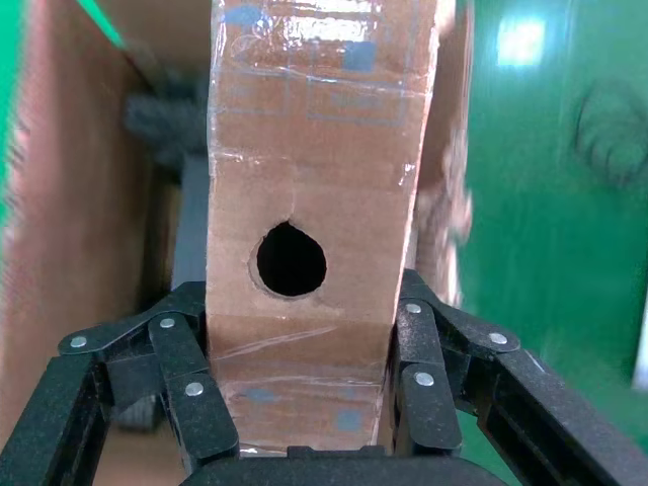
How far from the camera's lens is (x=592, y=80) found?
0.498 meters

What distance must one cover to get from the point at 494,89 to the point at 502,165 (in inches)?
3.19

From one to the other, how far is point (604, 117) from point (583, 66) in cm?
6.0

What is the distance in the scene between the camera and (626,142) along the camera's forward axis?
50.7 cm

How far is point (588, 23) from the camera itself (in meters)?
0.495

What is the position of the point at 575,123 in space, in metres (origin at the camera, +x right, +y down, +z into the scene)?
(0.270, -0.129, 0.500)

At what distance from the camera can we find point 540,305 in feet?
1.687

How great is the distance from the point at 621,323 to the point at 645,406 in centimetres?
10.6

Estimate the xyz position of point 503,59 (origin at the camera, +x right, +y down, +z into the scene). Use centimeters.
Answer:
(19.0, -19.5, 48.7)

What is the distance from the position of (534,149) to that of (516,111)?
4.5cm

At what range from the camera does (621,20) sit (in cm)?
49.8

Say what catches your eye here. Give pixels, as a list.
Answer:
- carton (55, 252)

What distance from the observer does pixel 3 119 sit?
45.9 cm

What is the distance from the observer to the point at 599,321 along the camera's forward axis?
0.525 m

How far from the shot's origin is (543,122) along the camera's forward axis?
496 mm
